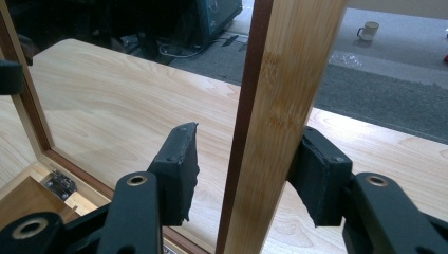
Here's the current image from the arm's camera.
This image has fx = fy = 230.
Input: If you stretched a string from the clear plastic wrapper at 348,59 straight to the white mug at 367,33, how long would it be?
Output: 308 mm
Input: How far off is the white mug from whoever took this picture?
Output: 1569 mm
